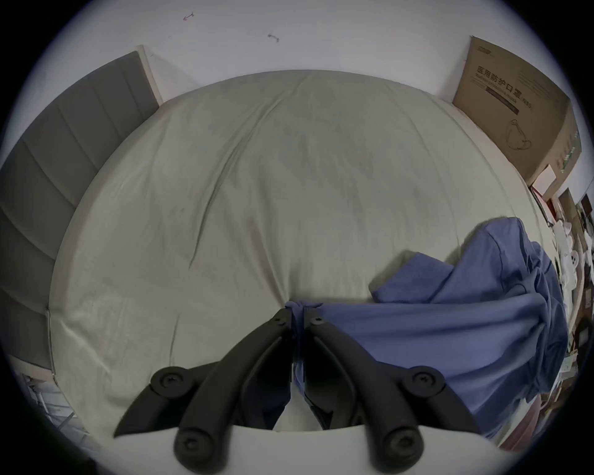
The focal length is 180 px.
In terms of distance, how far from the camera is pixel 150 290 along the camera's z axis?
12.1 centimetres

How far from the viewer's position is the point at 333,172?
6.92 inches

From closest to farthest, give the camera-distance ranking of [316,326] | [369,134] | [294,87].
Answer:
[316,326] → [369,134] → [294,87]

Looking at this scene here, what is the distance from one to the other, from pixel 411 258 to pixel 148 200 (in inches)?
11.86

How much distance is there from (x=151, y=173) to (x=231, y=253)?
0.218m

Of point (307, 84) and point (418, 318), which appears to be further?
point (307, 84)

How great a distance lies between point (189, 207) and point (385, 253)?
7.60 inches

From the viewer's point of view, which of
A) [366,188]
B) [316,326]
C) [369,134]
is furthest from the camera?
[369,134]

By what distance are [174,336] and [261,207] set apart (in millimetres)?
135

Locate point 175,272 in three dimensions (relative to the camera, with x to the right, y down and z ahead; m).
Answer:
(-0.106, 0.030, 0.129)

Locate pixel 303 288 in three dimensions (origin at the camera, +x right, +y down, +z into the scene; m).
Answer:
(0.005, 0.036, 0.122)

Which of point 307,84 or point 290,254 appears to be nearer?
point 290,254

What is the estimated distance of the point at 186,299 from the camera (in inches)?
4.67

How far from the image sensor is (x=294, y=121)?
0.234m

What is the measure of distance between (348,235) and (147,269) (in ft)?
0.631

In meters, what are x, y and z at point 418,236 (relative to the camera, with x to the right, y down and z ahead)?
(0.112, -0.002, 0.138)

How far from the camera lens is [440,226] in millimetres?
142

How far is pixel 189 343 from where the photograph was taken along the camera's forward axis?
10.2 cm

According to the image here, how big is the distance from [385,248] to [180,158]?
0.291 meters

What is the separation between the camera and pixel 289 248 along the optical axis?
137 mm

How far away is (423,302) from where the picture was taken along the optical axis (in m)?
0.115

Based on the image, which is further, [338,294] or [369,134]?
[369,134]

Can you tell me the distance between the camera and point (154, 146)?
0.250 meters
